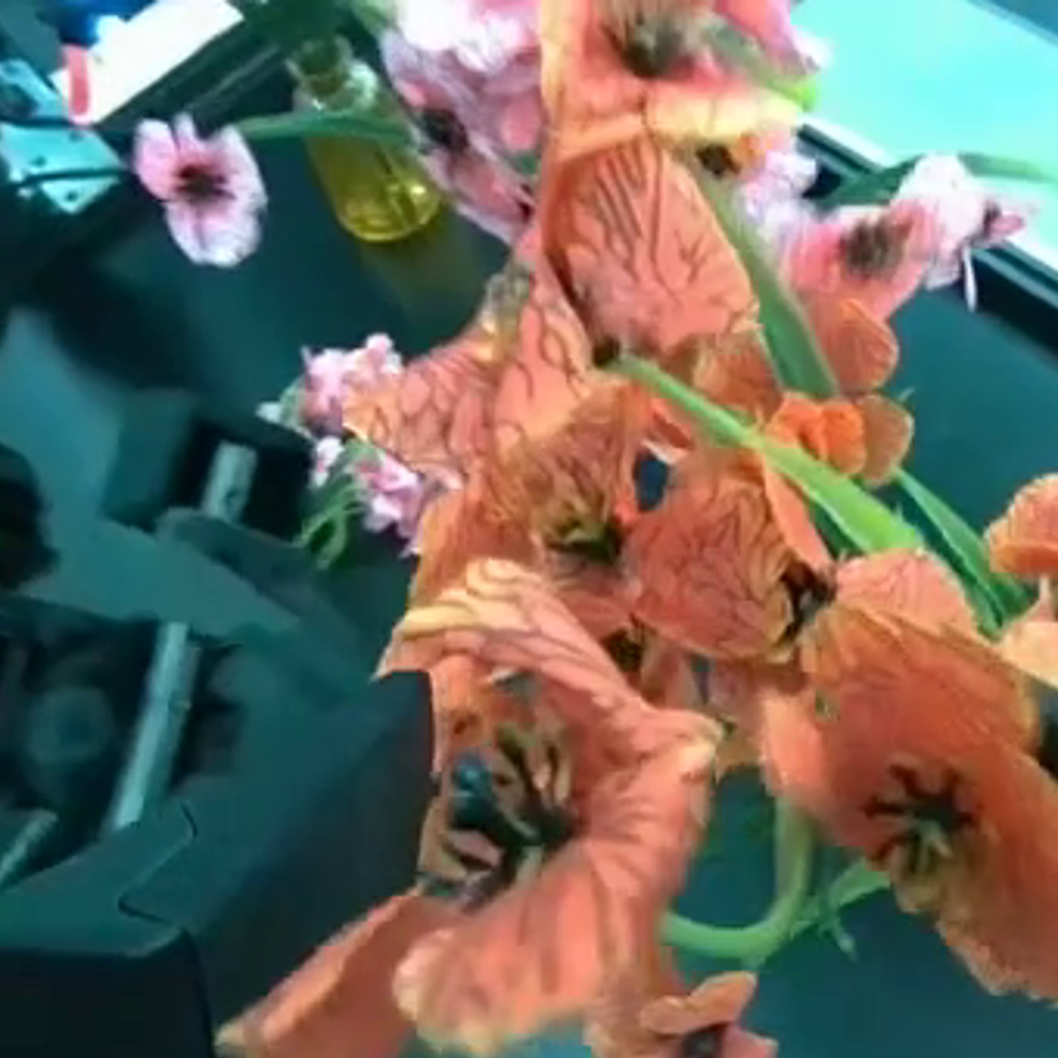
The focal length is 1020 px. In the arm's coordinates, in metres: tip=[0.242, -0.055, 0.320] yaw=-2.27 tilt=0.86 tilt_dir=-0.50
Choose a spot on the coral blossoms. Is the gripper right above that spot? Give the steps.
Coral blossoms: at (891, 779)
Where the gripper would land: (854, 982)
Error right in the image ≈ 0.016 m
Error up in the image ≈ -0.008 m, ignoring height (the point only appears above the landing spot because of the viewpoint)
Image right, in the arm's axes = (cos(yaw), sin(yaw)) = (cos(-2.27), sin(-2.27)) = (-0.644, -0.765)
Image up, in the arm's axes = (-sin(yaw), cos(yaw)) = (0.765, -0.644)
Move = error right × image right + error up × image up = 0.016 × (-0.644, -0.765) + (-0.008) × (0.765, -0.644) = (-0.016, -0.007) m
Goal = tip + move = (0.242, -0.055) + (-0.016, -0.007) = (0.226, -0.062) m
Distance to move = √((-0.016)² + (-0.007)²) = 0.017 m
Lined up (within 0.02 m)? 0.017 < 0.02, so yes
